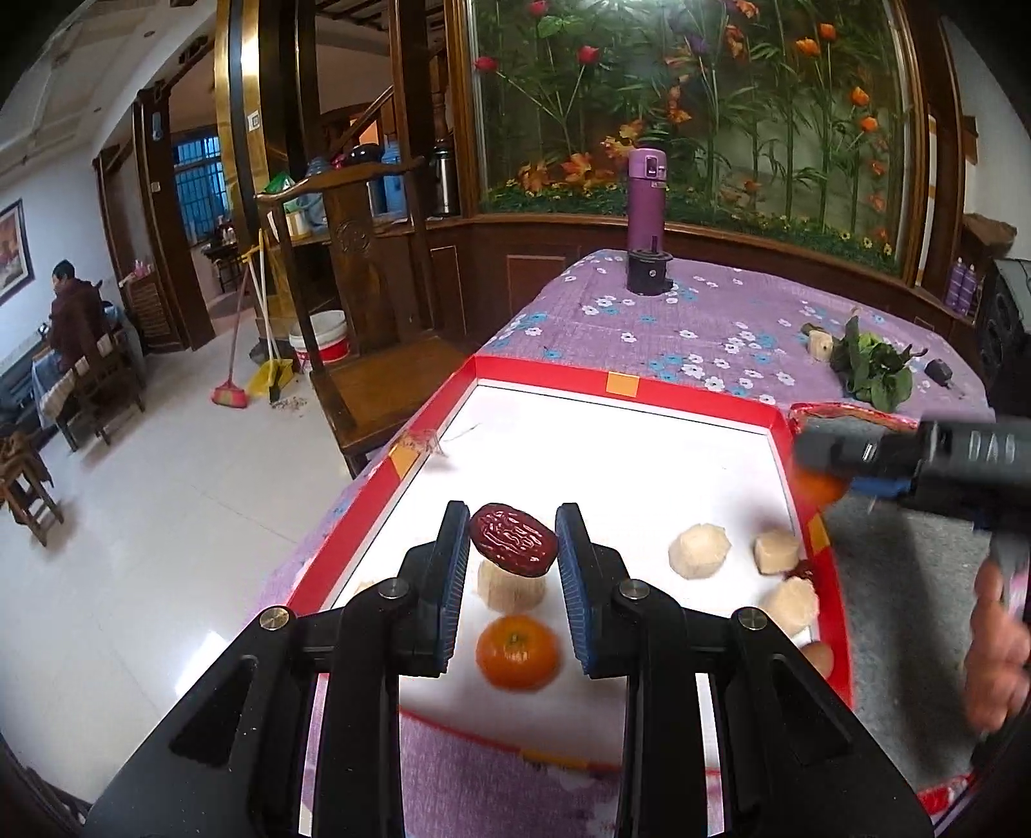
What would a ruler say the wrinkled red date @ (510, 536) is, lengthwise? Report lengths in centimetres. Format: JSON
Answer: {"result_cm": 2.9}
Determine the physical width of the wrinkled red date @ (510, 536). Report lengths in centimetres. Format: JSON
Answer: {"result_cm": 1.8}
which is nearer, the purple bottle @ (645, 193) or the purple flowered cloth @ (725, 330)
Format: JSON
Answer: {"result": "purple flowered cloth"}
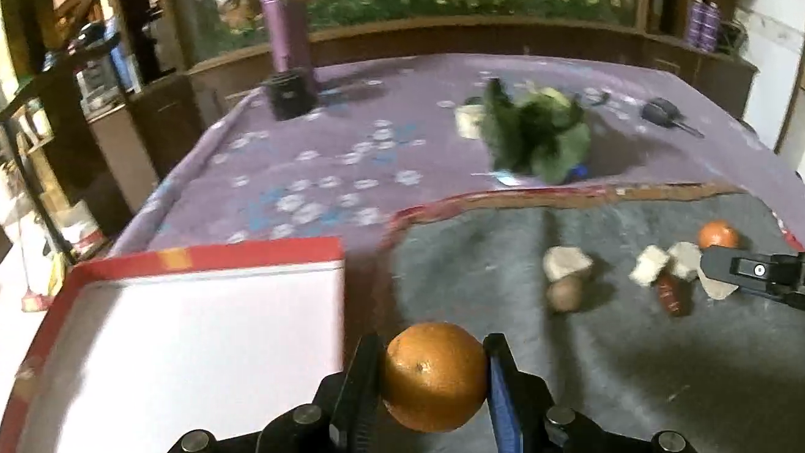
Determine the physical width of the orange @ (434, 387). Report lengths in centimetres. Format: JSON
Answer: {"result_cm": 2.9}
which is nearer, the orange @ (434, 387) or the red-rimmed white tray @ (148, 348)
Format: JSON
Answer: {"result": "orange"}
